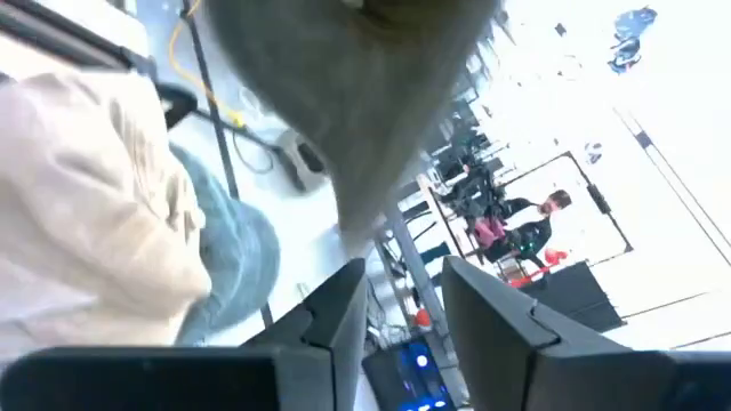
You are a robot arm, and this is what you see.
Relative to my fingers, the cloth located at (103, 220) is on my left.
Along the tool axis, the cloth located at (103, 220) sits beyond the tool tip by 0.07 m.
